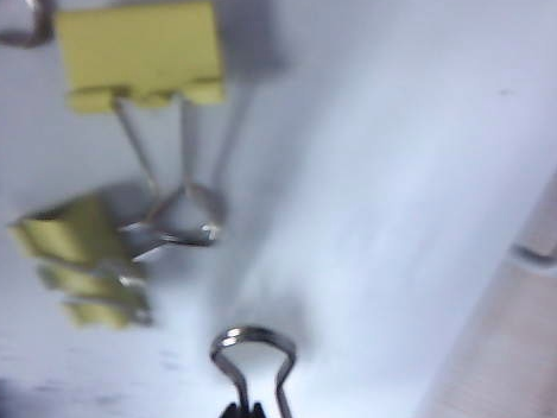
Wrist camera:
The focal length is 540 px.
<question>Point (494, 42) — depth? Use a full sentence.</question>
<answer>Point (494, 42) sits 10.9 cm from the camera.</answer>
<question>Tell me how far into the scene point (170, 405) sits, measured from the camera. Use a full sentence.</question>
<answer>The estimated depth of point (170, 405) from the camera is 13.2 cm.</answer>
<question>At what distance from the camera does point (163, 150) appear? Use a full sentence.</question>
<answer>Point (163, 150) lies at roughly 11.0 cm from the camera.</answer>
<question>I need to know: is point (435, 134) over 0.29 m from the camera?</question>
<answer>No</answer>
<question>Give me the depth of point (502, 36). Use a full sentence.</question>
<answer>The camera is separated from point (502, 36) by 10.9 cm.</answer>
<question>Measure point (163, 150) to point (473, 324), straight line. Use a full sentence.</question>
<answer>Between point (163, 150) and point (473, 324), the distance is 8.6 cm.</answer>
